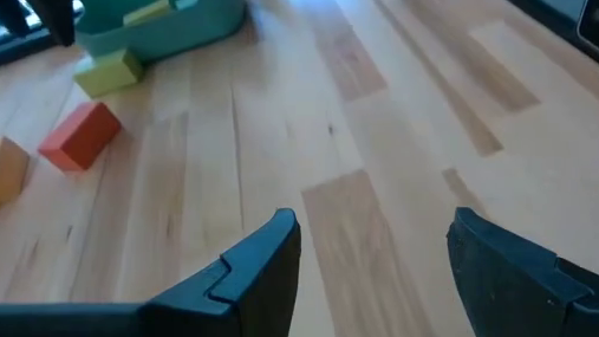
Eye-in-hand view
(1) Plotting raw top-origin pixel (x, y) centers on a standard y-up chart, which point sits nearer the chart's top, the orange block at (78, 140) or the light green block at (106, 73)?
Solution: The orange block.
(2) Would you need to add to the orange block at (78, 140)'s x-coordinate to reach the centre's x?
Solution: Yes.
